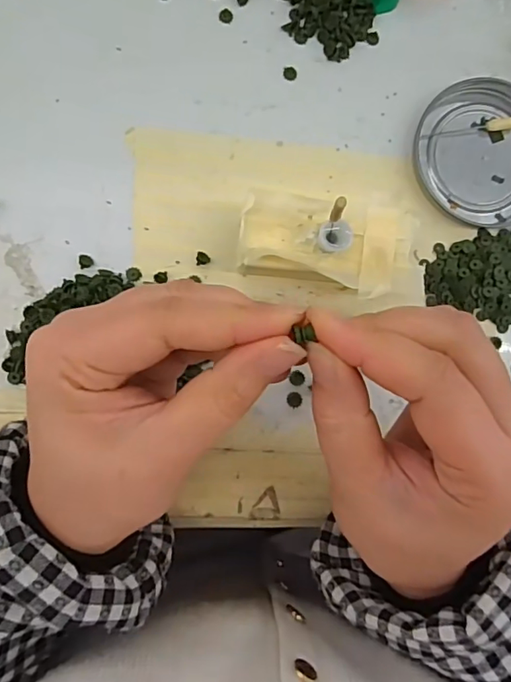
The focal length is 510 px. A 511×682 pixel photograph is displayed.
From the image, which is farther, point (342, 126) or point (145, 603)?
point (342, 126)

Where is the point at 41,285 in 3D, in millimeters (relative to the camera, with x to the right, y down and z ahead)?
(-106, -28, 255)

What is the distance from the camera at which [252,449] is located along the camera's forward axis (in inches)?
10.46

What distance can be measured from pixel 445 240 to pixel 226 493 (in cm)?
17.6

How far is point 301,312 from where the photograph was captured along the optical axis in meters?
0.163

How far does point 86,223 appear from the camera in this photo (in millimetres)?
256

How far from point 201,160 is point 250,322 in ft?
0.442

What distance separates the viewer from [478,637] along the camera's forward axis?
0.190 metres

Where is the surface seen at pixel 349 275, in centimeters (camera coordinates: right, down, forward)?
(4.4, -3.1, 23.4)

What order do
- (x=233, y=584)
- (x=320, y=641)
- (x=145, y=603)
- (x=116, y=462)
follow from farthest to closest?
(x=233, y=584) → (x=320, y=641) → (x=145, y=603) → (x=116, y=462)

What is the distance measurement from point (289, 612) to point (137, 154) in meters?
0.241

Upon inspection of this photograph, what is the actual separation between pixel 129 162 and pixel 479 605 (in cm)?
24.6

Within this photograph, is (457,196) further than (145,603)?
Yes

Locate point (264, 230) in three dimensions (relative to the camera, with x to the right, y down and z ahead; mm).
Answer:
(4, -51, 231)

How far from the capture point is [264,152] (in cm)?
26.2

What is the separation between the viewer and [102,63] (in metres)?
0.254

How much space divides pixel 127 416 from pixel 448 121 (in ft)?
0.749

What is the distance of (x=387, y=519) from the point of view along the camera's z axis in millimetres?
178

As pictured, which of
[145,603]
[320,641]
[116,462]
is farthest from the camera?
[320,641]

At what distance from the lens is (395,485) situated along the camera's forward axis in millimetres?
176

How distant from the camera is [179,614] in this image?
245 mm

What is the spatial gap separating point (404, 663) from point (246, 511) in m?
0.097
